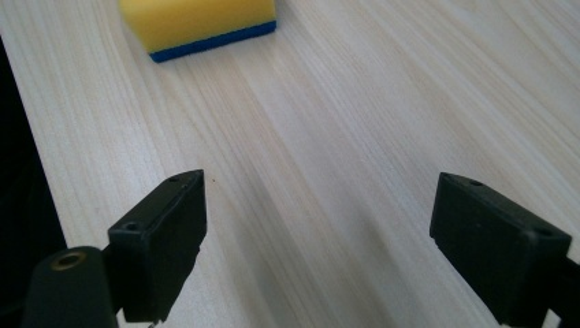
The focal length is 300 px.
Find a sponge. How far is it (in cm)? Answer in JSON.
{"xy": [179, 28], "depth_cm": 14.1}
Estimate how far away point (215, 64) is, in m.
0.158
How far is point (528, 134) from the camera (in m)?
0.138
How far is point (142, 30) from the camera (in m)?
0.136
